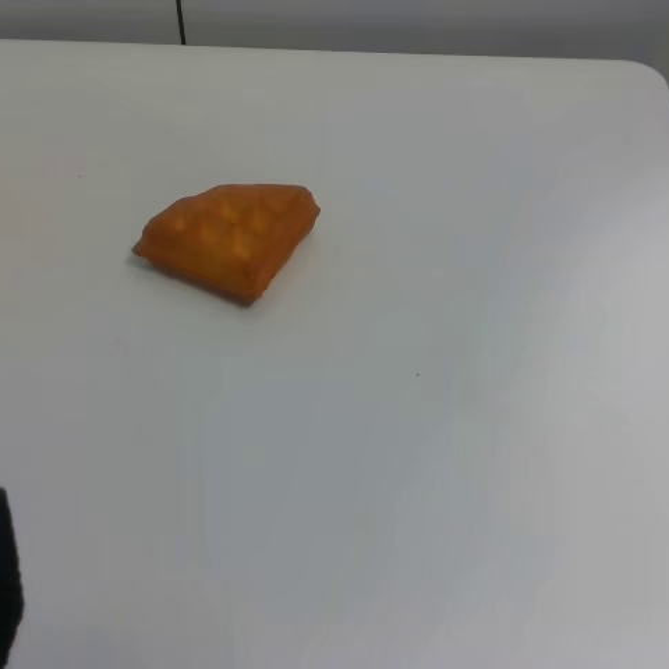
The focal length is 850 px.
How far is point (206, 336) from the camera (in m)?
0.486
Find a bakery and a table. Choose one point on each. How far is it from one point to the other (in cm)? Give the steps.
Bakery: pixel (230, 241), depth ≈ 49.3 cm
Table: pixel (509, 363), depth ≈ 48.6 cm
Offset across the image ≈ 17.5 cm
Depth offset = 49.3 - 48.6 = 0.7 cm
Total distance = √(offset across the image² + depth offset²) = √(17.5² + 0.7²) = 17.5 cm
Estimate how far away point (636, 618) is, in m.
0.391
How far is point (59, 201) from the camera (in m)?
0.550
